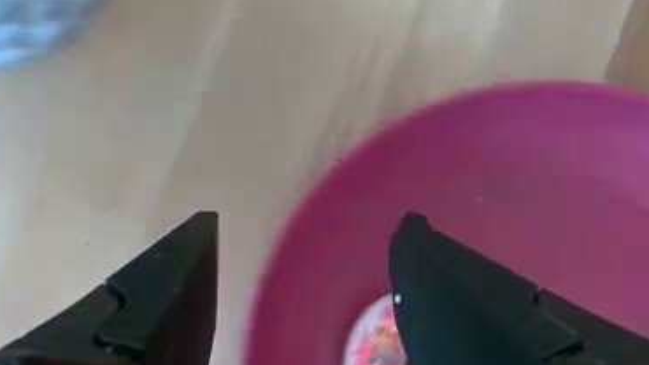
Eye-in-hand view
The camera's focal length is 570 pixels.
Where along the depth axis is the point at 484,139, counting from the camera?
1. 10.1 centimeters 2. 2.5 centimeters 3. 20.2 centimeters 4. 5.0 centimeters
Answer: 3
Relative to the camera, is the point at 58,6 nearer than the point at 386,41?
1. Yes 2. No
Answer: 1
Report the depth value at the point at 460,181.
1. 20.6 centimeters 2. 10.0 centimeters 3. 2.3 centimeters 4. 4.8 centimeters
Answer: 1
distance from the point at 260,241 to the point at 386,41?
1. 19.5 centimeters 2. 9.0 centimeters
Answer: 2
